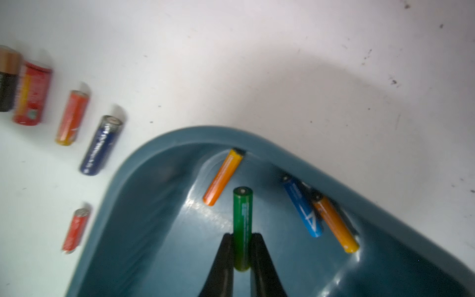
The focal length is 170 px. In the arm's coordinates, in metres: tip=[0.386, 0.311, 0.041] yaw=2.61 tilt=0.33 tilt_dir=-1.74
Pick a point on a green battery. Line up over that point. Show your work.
Green battery: at (242, 210)
Spot straight below the gripper: (238, 243)
Gap right in the picture ≈ 0.003 m
Gap up in the picture ≈ 0.023 m
Picture right, in the arm's axes = (cos(yaw), sin(yaw)) = (cos(2.61), sin(2.61)) = (-0.862, 0.507)
Picture up, in the arm's axes = (-sin(yaw), cos(yaw)) = (-0.507, -0.862)
Move = gap right × picture right + gap up × picture up = 0.003 × (-0.862, 0.507) + 0.023 × (-0.507, -0.862) = (-0.014, -0.018) m
New position = tip + move = (0.386, 0.311) + (-0.014, -0.018) = (0.372, 0.293) m
Length of the move = √((-0.014)² + (-0.018)²) = 0.023 m
Lined up to begin with (within 0.02 m)? 0.023 ≥ 0.02, so no
